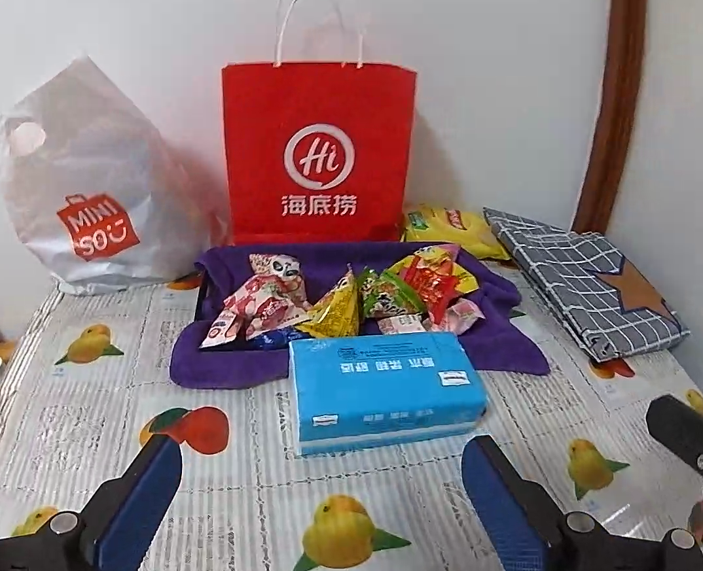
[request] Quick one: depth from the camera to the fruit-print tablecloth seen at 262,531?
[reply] about 0.245 m
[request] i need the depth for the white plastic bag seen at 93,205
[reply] about 0.390 m
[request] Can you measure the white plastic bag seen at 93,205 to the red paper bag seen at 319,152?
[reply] about 0.276 m
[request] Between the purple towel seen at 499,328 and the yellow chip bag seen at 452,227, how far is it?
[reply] about 0.229 m
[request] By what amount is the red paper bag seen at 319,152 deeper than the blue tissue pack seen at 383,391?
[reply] about 0.172 m
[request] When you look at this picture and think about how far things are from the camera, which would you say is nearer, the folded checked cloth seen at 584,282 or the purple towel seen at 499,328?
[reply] the purple towel
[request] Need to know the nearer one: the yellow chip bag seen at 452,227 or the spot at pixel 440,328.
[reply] the spot at pixel 440,328
